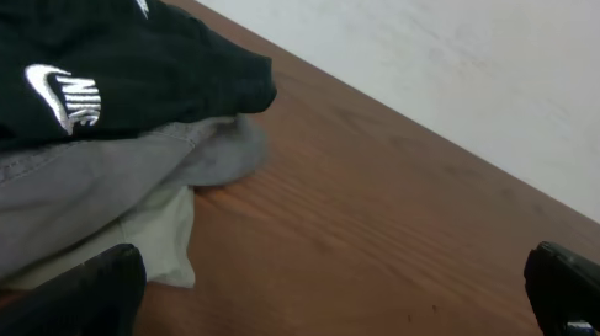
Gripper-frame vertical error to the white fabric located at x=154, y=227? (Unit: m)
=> Move the gripper 0.082m down.
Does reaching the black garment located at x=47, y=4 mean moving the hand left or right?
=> Left.
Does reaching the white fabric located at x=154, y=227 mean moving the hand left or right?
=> Left.
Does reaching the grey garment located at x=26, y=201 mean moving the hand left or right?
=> Left.
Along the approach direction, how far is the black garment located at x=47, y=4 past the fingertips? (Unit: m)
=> 0.146m.
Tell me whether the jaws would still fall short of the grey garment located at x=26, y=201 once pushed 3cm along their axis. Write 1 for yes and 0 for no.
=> 1
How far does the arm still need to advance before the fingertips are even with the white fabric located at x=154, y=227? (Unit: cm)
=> The white fabric located at x=154, y=227 is 10.9cm ahead.
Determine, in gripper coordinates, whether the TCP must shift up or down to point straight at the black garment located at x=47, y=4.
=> It's up in the gripper's frame.
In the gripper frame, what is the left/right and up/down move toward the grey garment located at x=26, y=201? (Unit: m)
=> Shift 0.130m left and 0.031m down.
